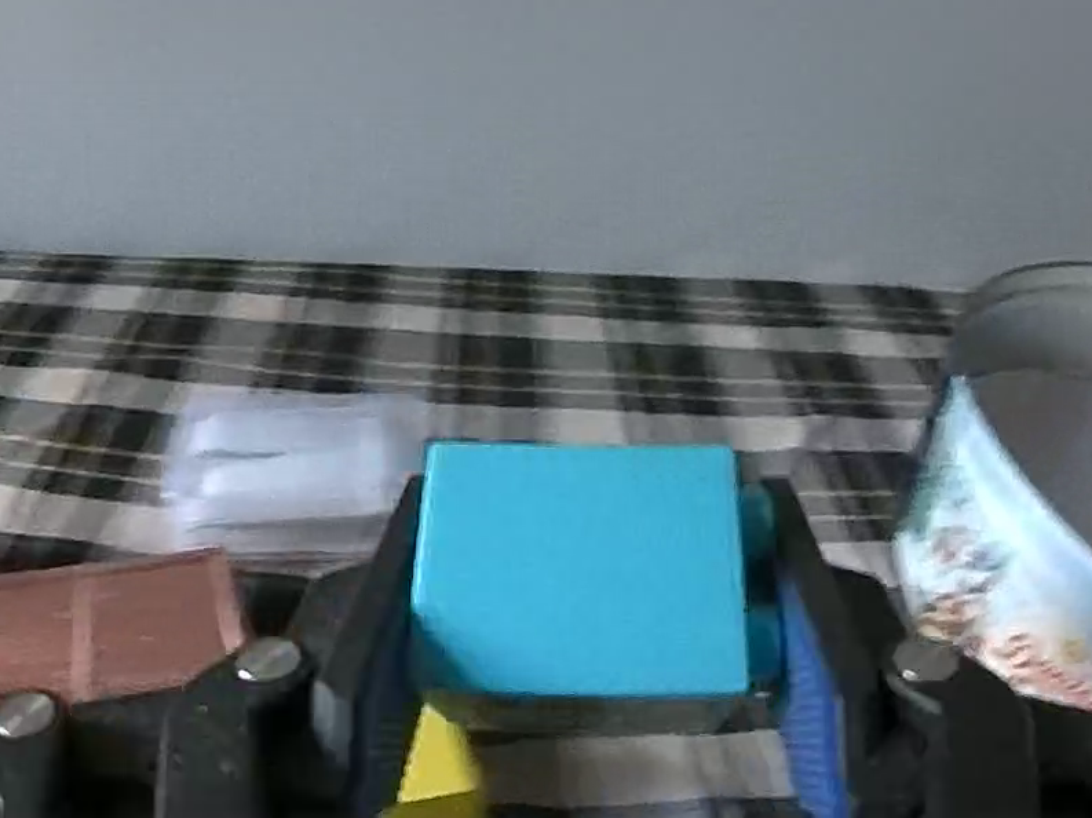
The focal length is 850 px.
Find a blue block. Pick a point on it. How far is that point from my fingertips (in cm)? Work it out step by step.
Where the fingertips would meet: pixel (598, 509), depth ≈ 13.1 cm
Blue block: pixel (565, 568), depth ≈ 9.7 cm
Forward = object depth − fingertip depth = 9.7 − 13.1 = -3.4 cm
Right of the fingertips ≈ -0.4 cm
Down from the fingertips ≈ -0.2 cm
Straight-line distance = √(forward² + right² + down²) = √((-3.4)² + (-0.4)² + (-0.2)²) = 3.4 cm
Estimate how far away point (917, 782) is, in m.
0.066
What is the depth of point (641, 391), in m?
0.324
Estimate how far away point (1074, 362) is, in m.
0.326
